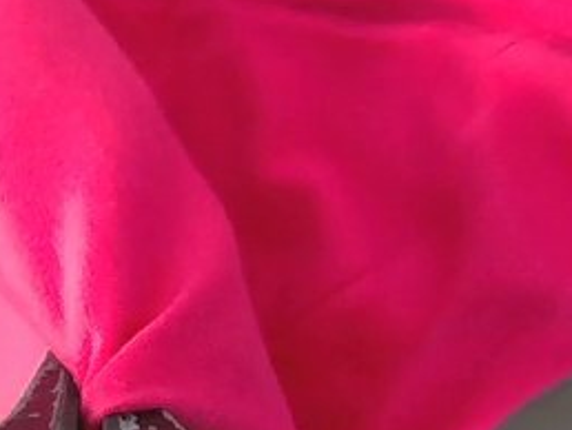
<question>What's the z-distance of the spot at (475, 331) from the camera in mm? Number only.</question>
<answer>220</answer>
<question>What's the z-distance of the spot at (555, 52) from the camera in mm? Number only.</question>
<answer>225</answer>
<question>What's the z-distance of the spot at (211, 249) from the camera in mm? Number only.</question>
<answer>142</answer>
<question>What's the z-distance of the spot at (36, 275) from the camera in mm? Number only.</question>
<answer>131</answer>
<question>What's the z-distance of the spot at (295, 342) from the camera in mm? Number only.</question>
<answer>241</answer>
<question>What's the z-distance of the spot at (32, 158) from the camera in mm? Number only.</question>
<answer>140</answer>
